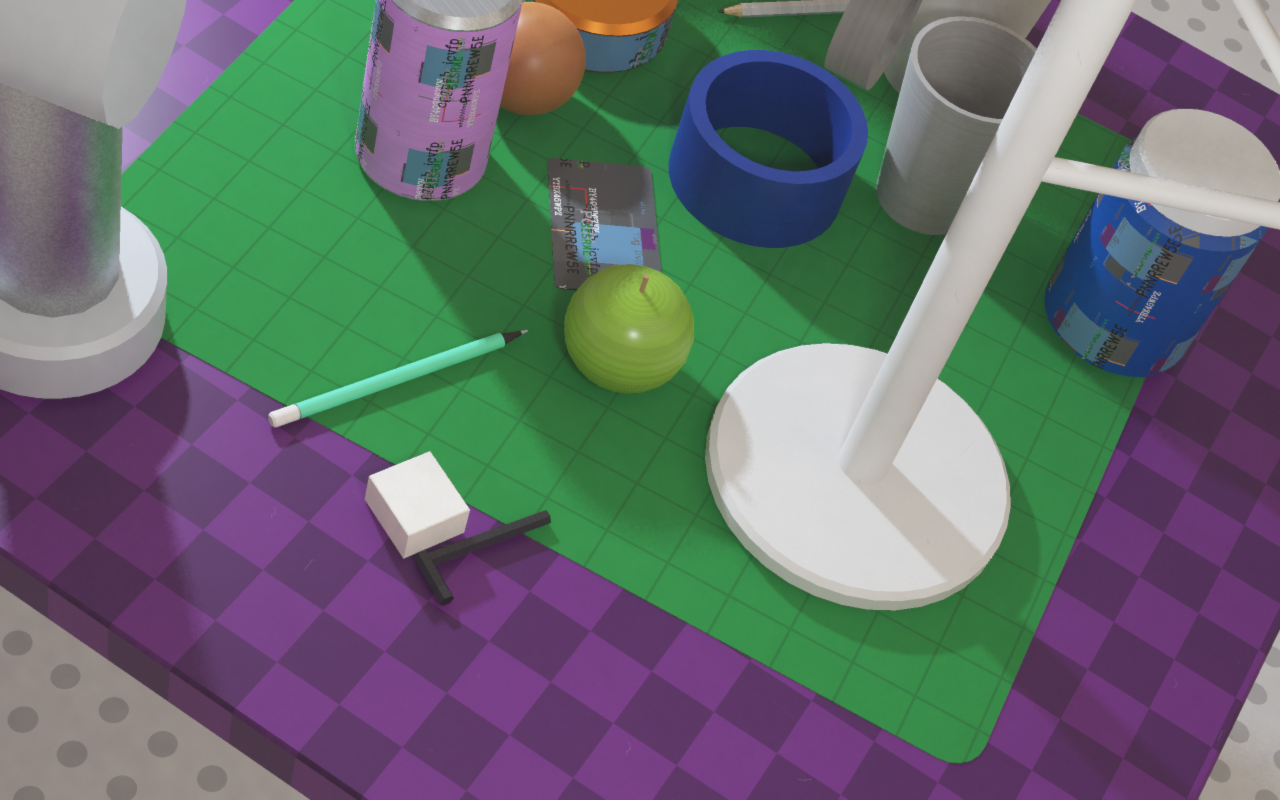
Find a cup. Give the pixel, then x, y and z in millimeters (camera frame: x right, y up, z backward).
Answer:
(941,131), at (147, 131, -1020)

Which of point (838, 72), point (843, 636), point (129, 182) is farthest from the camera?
point (129, 182)

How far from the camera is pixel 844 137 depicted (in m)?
1.063

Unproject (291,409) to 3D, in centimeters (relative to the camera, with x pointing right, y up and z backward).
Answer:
(-15.4, -0.4, -92.5)

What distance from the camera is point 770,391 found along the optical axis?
0.980 m

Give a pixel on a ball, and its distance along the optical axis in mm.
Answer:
(543, 61), 1033 mm

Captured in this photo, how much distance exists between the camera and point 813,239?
41.94 inches

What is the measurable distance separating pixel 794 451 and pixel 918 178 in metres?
0.177

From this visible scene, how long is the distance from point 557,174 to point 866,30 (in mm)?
277

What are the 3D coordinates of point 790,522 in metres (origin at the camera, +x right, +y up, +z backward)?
(0.068, -0.055, -0.937)

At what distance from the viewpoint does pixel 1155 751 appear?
92.2 centimetres

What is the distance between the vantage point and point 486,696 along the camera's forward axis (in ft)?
2.847

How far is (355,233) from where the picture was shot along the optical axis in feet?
3.292

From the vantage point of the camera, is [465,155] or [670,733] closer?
[670,733]

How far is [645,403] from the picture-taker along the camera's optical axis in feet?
3.209

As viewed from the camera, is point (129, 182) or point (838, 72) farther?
point (129, 182)

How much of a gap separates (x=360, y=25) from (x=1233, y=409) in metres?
0.490

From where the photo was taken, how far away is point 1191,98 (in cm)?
119.7

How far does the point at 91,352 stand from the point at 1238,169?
529 mm
